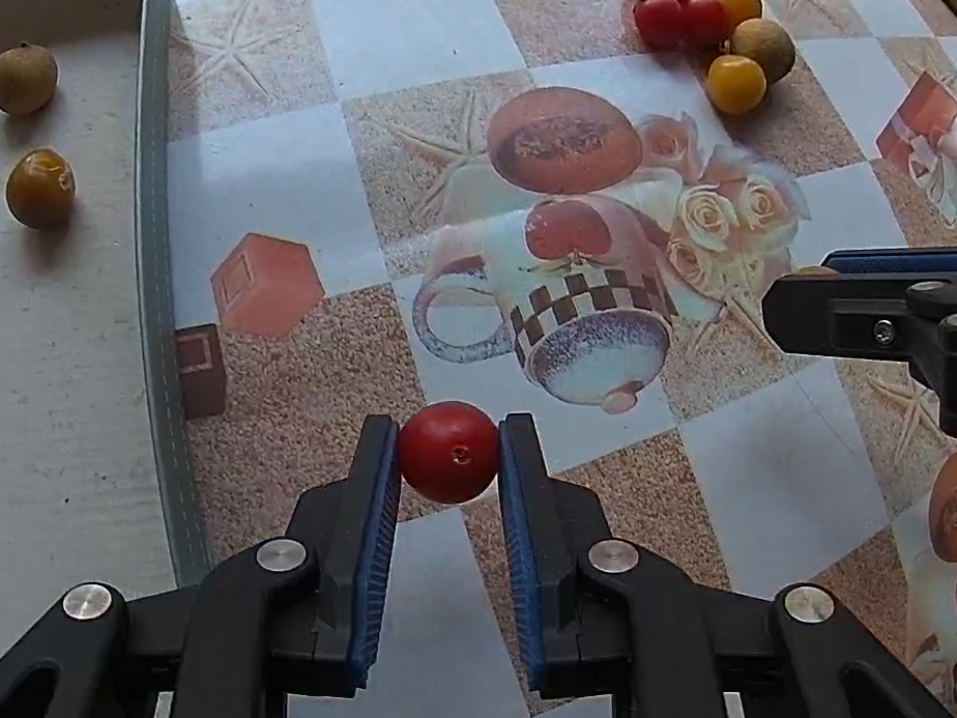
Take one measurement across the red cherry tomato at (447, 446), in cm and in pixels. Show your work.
Real span ≈ 1.9 cm
Endpoints: (446, 401), (450, 505)
Apparent span = √((450 − 446)² + (505 − 401)²) = 104 px
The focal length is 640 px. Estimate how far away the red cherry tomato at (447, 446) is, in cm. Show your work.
Depth = focal length × real span ÷ apparent span = 640 × 1.9 ÷ 104 = 11.7 cm
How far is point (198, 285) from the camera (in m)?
0.170
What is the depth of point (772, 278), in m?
0.193
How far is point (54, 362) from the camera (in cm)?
15.2
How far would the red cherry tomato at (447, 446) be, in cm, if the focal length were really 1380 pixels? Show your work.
Depth = focal length × real span ÷ apparent span = 1380 × 1.9 ÷ 104 = 25.2 cm
